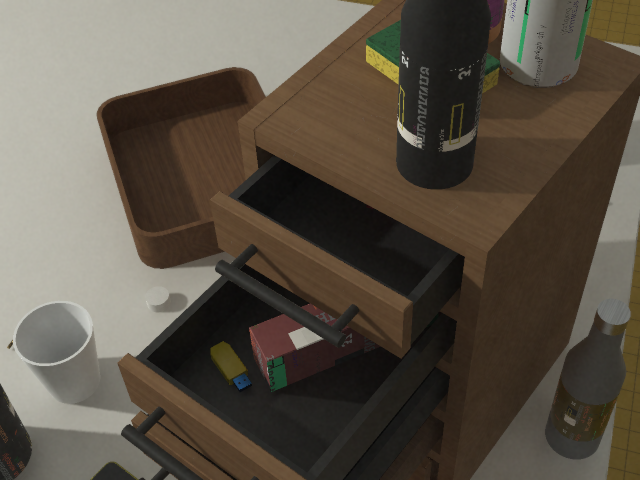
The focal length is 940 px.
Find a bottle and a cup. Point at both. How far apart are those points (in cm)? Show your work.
Bottle: pixel (589, 385), depth: about 91.9 cm
Cup: pixel (57, 342), depth: about 110.4 cm
Difference in the image plane: about 57.1 cm
Depth difference = 110.4 - 91.9 = 18.5 cm
Total distance = sqrt(difference in the image plane^2 + depth difference^2) = sqrt(57.1^2 + 18.5^2) = 60.0 cm
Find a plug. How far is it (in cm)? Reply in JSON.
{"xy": [230, 366], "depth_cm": 79.5}
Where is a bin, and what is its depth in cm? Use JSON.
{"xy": [178, 159], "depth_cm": 134.8}
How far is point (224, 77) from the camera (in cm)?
138.5
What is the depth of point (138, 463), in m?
1.042
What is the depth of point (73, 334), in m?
1.100
